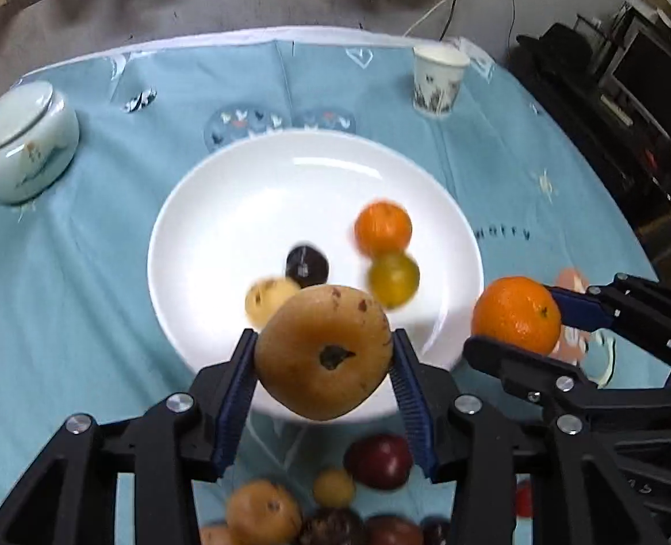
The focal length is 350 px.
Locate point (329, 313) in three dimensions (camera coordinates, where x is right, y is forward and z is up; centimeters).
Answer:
(-0.2, 10.5, -1.2)

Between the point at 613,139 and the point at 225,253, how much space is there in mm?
1095

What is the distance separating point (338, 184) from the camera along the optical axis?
0.318 m

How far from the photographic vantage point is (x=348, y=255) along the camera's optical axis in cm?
28.6

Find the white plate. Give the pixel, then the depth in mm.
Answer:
(231, 204), 287 mm

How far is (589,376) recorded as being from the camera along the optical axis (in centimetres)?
27.0

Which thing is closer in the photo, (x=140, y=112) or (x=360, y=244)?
(x=360, y=244)

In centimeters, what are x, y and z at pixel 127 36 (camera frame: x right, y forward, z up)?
(-58.3, 69.7, 65.2)

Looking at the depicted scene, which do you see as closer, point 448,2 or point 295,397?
point 295,397

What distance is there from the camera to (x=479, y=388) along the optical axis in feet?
0.820

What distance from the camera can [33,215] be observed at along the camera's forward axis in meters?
0.248

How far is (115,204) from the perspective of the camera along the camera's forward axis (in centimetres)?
27.3

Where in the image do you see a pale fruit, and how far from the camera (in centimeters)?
(265,297), 21.8 centimeters

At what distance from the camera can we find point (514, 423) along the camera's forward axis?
0.075 m

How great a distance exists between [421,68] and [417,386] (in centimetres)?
39.4

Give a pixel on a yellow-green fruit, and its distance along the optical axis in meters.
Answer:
[395, 277], 0.244 meters

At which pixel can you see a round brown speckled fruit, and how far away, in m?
[323,350], 0.103 m

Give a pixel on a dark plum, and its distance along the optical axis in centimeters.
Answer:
[307, 264], 24.5 centimeters

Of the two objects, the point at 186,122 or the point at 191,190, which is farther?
the point at 186,122

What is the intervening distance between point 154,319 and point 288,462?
13.8 centimetres

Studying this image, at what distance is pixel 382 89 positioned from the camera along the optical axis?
0.420 m

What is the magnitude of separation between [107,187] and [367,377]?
0.308m

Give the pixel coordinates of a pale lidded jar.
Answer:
[24,146]
